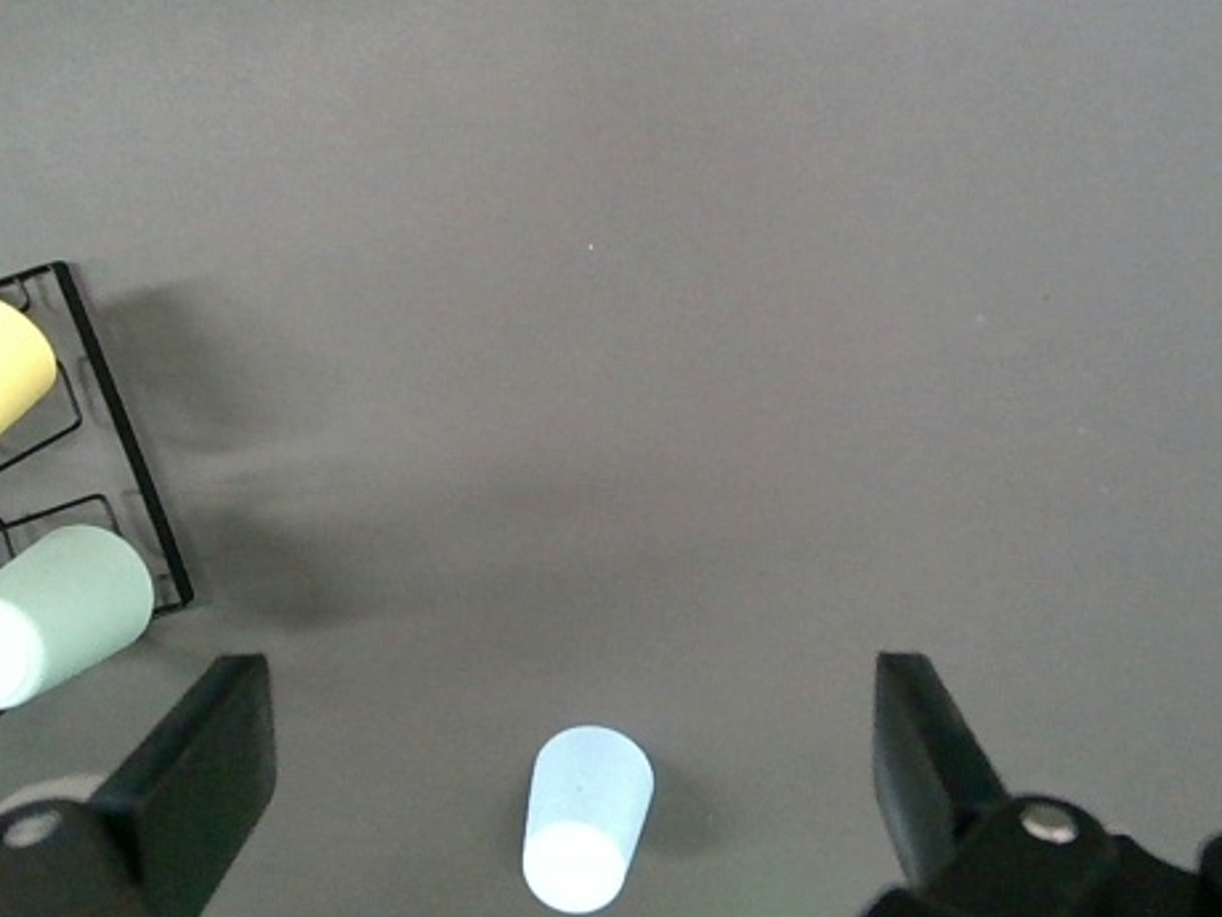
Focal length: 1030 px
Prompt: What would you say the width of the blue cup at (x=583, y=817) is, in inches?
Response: around 2.6 in

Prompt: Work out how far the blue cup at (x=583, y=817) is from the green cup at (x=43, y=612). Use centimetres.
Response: around 30.2 cm

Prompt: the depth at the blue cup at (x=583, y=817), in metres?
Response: around 0.568 m

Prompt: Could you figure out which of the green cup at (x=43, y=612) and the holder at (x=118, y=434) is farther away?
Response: the holder

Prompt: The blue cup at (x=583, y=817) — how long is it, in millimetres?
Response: around 103 mm

